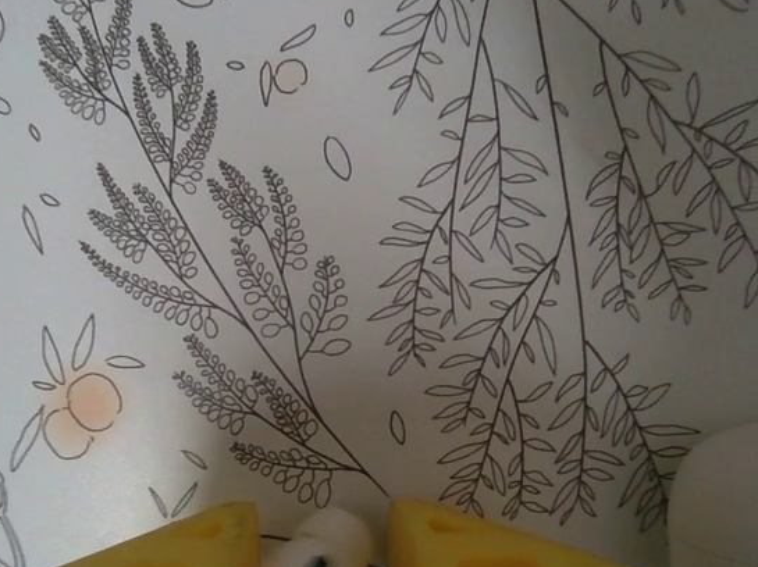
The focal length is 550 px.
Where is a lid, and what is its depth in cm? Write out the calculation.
Position in the image: (714, 495)
Edges: (713, 435), (713, 553)
Apparent size = 553 - 435 = 118 px
Actual size ≈ 1.8 cm
Depth = focal length * actual size / apparent size = 550 * 1.8 / 118 = 8.4 cm
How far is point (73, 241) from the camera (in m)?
0.098
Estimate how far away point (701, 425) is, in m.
0.089
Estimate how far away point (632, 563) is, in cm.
9.1
